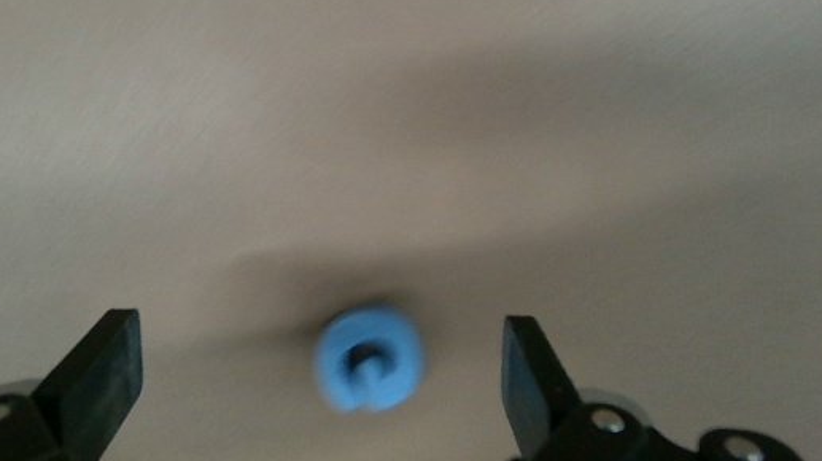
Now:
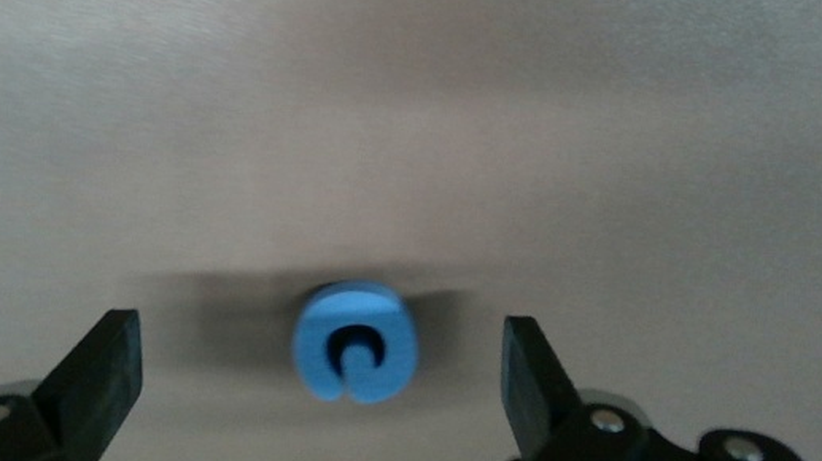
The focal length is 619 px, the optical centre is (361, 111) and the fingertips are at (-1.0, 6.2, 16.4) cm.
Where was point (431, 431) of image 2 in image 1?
[441, 433]
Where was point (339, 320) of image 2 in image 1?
[356, 337]
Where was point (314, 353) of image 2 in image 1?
[332, 368]
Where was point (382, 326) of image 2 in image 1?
[394, 341]
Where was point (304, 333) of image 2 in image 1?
[323, 350]
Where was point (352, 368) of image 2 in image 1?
[367, 380]
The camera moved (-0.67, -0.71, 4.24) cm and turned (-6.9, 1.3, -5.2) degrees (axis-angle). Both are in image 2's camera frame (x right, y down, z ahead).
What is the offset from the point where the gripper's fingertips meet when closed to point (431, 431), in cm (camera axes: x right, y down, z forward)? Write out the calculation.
Match in image 1: (441, 433)
Lens distortion: small
Corrected for the turn = (441, 433) rotated by (6.9, -1.3, 5.2) degrees = (398, 348)
Shift in y = 348 - 431 = -83 px
Pixels from centre = 348 - 111 = 237 px
Depth = (focal length × move down - pixels from centre × move ahead) / shift = (619 × (-0.71) - 237 × 4.24) / (-83) = (-439.49 - 1004.88) / (-83) = -1444.37 / (-83) = 17.4 cm
Right of the camera = (x - centre x) × depth / focal length = (431 - 361) × 17.4 / 619 = 2.0 cm
Down from the camera = (y - centre y) × depth / focal length = (431 - 111) × 17.4 / 619 = 9.0 cm
From the fingertips = (right, down, depth) - fingertips = (2.0, 9.0, 17.4) - (-1.0, 6.2, 16.4) = (3.0, 2.8, 1.0) cm
Would closing now pinch that exact spot? no
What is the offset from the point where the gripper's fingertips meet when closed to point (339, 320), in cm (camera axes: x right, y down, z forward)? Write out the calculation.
Match in image 1: (356, 337)
Lens distortion: small
Corrected for the turn = (356, 337) rotated by (6.9, -1.3, 5.2) degrees = (326, 254)
Shift in y = 254 - 320 = -66 px
Pixels from centre = 254 - 111 = 143 px
Depth = (focal length × move down - pixels from centre × move ahead) / shift = (619 × (-0.71) - 143 × 4.24) / (-66) = (-439.49 - 606.32) / (-66) = -1045.81 / (-66) = 15.8 cm
Right of the camera = (x - centre x) × depth / focal length = (339 - 361) × 15.8 / 619 = -0.6 cm
Down from the camera = (y - centre y) × depth / focal length = (320 - 111) × 15.8 / 619 = 5.3 cm
From the fingertips = (right, down, depth) - fingertips = (-0.6, 5.3, 15.8) - (-1.0, 6.2, 16.4) = (0.4, -0.9, -0.6) cm
Would closing now pinch that exact spot? yes
